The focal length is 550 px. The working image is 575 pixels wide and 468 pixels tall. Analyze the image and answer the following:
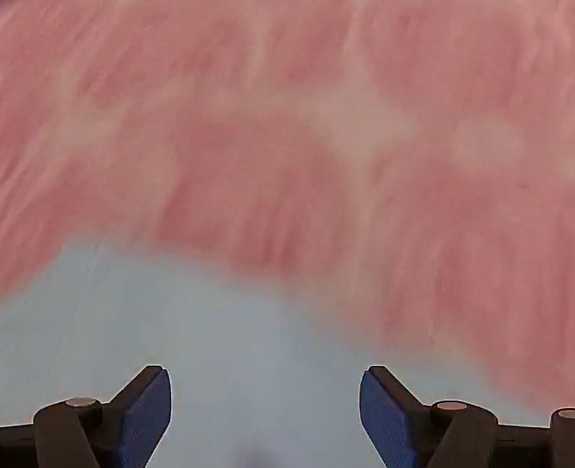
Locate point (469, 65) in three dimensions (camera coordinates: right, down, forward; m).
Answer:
(0.097, -0.091, 0.276)

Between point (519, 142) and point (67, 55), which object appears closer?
point (519, 142)

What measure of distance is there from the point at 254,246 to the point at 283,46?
0.425ft

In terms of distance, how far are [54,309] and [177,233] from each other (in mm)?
72

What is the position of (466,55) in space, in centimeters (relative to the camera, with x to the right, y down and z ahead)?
(9.7, -9.7, 27.9)

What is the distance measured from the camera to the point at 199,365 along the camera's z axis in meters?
0.224

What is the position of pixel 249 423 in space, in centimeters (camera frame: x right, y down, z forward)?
(-1.5, 7.4, 20.8)

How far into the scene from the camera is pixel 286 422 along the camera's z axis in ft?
0.675

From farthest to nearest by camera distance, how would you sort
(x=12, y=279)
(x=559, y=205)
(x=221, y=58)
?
(x=221, y=58) → (x=12, y=279) → (x=559, y=205)

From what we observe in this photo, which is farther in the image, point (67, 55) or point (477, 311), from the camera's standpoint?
point (67, 55)

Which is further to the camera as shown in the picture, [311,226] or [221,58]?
[221,58]

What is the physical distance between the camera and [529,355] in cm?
20.0

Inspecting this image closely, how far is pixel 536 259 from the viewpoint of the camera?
21.8 cm

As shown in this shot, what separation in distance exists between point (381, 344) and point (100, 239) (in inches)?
5.82

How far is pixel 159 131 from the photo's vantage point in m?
0.294

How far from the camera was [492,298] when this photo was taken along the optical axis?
0.215 metres

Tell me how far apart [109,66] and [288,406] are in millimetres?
242

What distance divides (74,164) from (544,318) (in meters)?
0.254

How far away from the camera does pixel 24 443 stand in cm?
8.4

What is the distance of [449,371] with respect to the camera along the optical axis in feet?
0.668

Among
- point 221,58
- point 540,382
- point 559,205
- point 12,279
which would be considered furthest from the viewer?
point 221,58

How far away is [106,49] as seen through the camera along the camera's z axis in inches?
13.46
